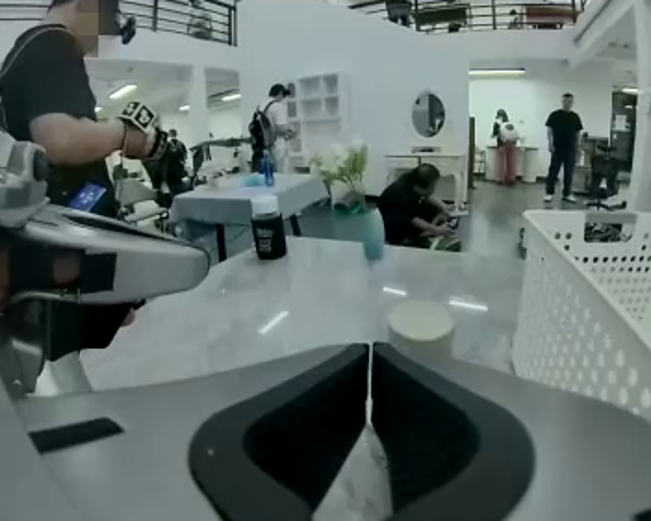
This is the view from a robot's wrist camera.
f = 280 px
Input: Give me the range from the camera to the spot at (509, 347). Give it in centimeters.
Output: 36.4 cm
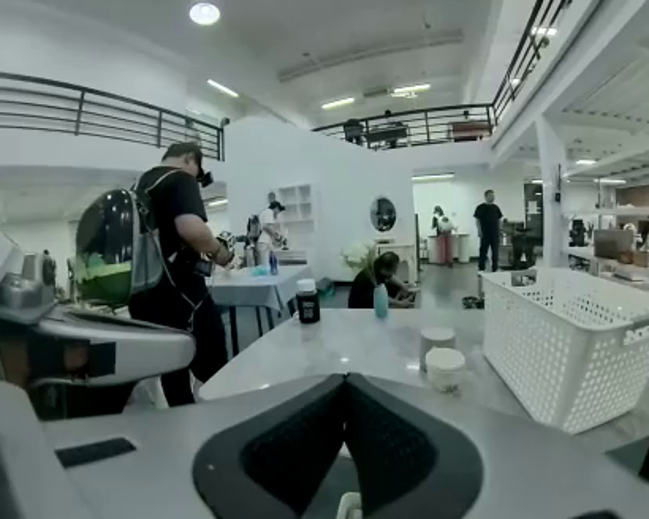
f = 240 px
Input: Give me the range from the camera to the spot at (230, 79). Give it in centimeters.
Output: 450.9 cm
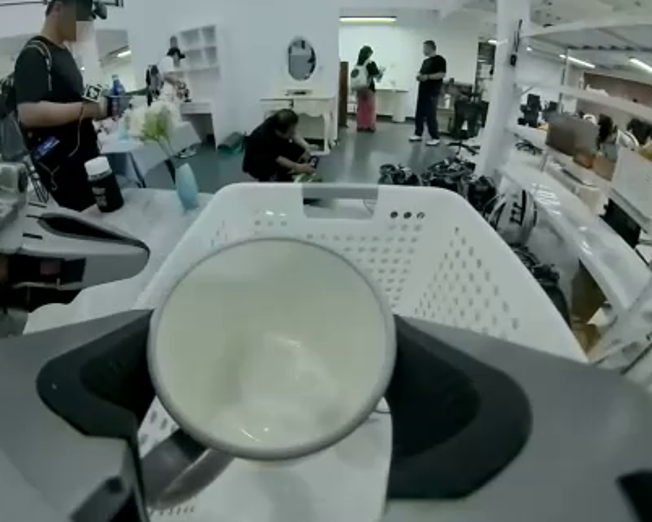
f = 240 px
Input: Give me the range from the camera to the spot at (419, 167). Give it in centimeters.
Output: 288.2 cm
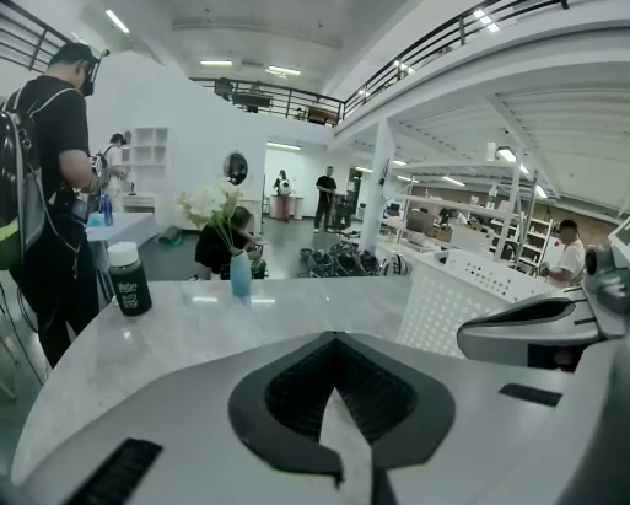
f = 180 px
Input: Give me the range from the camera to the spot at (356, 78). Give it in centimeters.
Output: 323.0 cm
